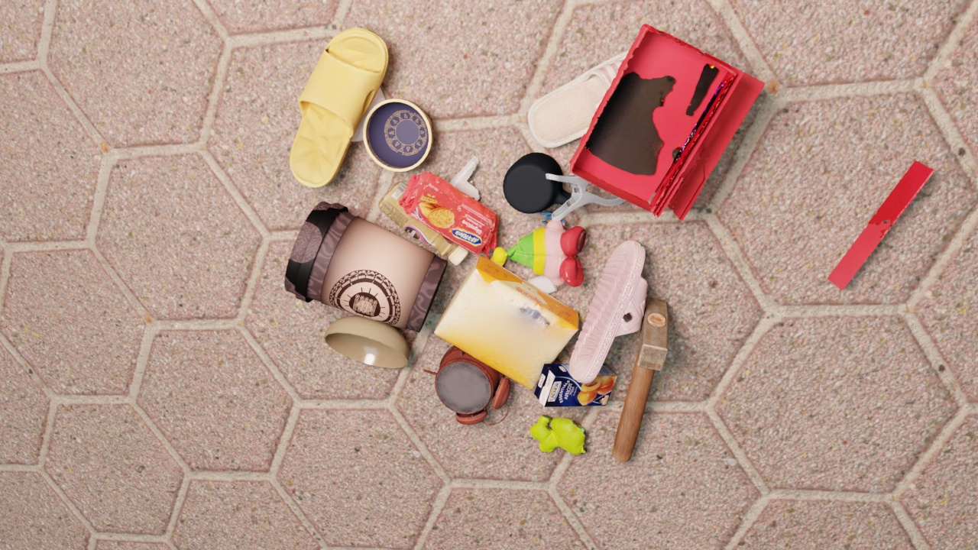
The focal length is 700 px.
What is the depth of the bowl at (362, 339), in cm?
122.3
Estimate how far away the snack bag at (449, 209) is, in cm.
111.3
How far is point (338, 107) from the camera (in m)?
1.034
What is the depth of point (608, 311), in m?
1.071
